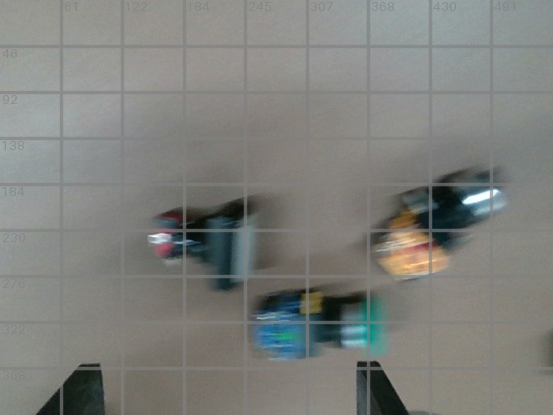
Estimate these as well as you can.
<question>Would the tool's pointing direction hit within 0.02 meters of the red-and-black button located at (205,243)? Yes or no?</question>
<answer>no</answer>
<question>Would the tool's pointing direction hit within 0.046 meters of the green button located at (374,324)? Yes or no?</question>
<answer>no</answer>
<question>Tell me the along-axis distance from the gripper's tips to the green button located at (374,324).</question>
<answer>about 0.101 meters</answer>
